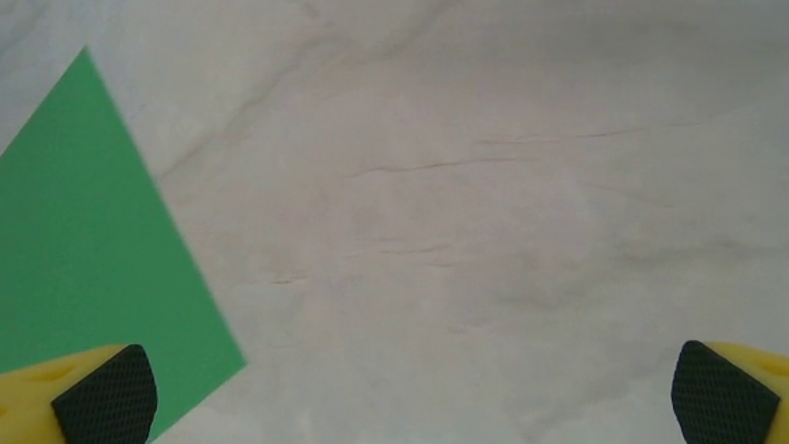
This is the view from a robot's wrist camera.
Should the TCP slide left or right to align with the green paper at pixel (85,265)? left
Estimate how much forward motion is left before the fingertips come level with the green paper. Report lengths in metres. 0.164 m
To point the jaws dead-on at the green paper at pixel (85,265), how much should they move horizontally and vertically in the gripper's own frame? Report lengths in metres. left by 0.173 m, down by 0.100 m
